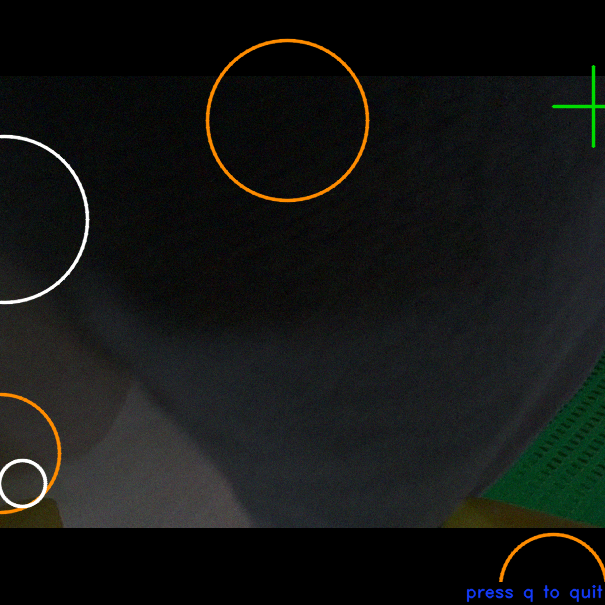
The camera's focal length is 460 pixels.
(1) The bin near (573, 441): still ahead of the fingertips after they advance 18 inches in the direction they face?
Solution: no
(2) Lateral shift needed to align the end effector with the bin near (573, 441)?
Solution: Best guess: 10.1 inches right.
